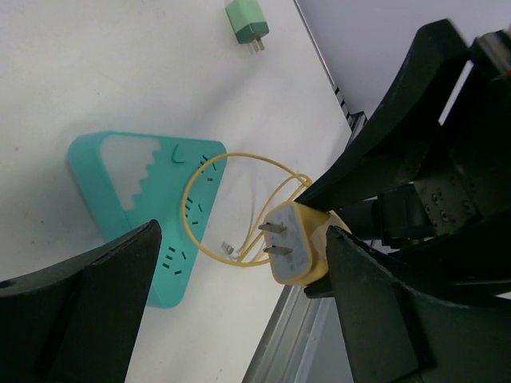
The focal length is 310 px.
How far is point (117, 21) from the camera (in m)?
0.26
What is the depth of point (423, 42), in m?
0.11
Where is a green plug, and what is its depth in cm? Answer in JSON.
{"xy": [247, 21], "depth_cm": 36.5}
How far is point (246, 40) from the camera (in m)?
0.38
